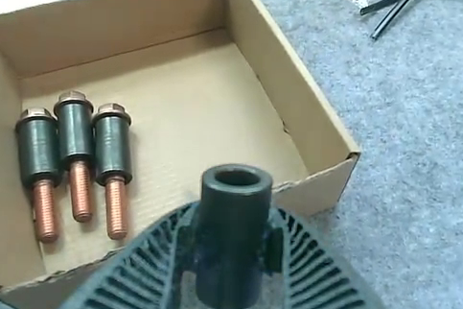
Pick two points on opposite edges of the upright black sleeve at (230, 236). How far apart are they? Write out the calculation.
True span ≈ 1.9 cm
Edges: (194, 232), (264, 241)
Span in the image = √((264 - 194)² + (241 - 232)²) = 71 px
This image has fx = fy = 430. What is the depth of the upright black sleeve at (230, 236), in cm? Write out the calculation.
Distance from the camera = focal length × true span / span in the image = 430 × 1.9 / 71 = 11.5 cm
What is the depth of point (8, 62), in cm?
25.5
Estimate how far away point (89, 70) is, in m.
0.276
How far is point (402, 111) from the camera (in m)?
0.270
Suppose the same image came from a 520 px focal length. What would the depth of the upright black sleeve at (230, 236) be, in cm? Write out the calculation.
Distance from the camera = focal length × true span / span in the image = 520 × 1.9 / 71 = 13.9 cm
